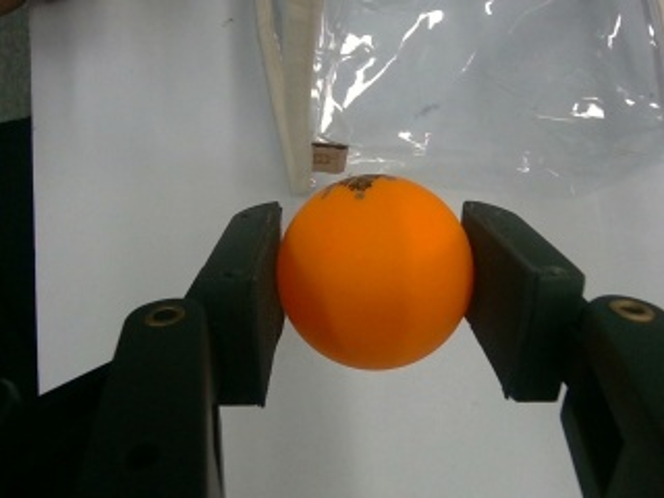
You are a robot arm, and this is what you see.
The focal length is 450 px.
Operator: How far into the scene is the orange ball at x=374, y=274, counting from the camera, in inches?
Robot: The camera is 3.4 in from the orange ball at x=374, y=274.
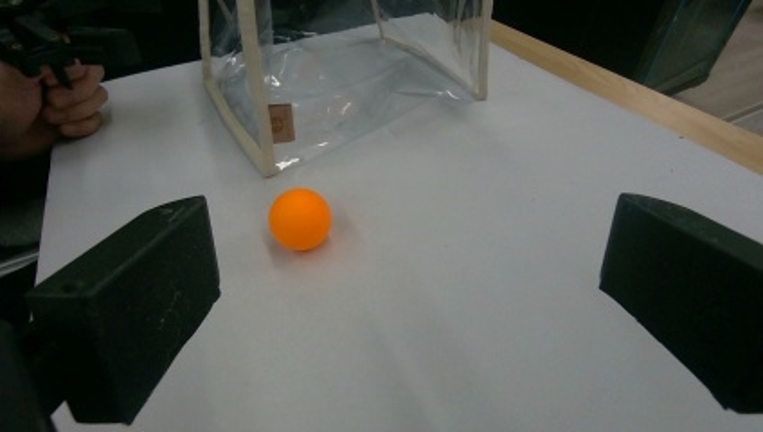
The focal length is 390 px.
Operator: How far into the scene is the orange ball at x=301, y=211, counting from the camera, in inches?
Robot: The camera is 9.5 in from the orange ball at x=301, y=211.
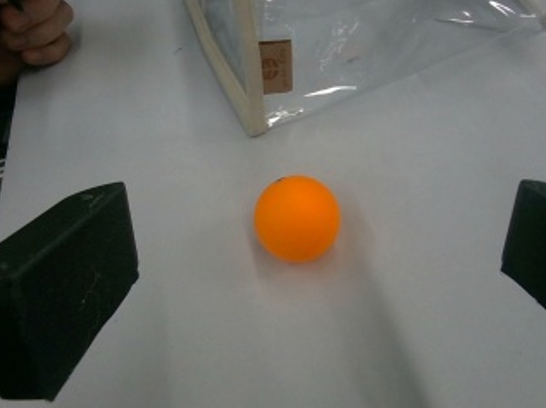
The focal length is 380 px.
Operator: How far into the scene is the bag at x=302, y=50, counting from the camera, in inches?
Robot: The camera is 11.1 in from the bag at x=302, y=50.
